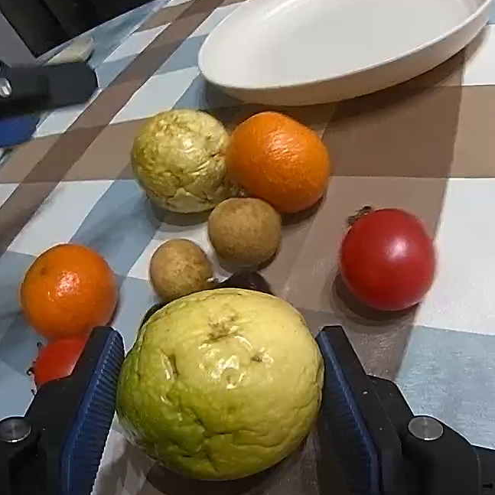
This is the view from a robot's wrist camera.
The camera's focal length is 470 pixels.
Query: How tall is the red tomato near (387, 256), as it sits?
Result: 2.7 cm
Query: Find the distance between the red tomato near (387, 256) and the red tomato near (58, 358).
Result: 11.8 cm
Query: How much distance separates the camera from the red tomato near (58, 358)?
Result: 16.0 cm
